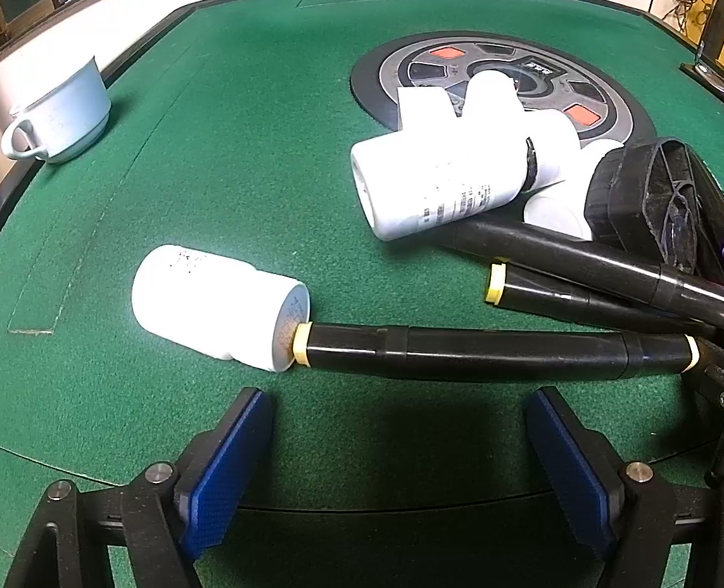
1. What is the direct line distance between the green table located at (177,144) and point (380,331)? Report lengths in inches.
7.6 in
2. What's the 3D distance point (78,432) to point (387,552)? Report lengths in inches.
4.9 in
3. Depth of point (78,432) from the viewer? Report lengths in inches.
4.7 in
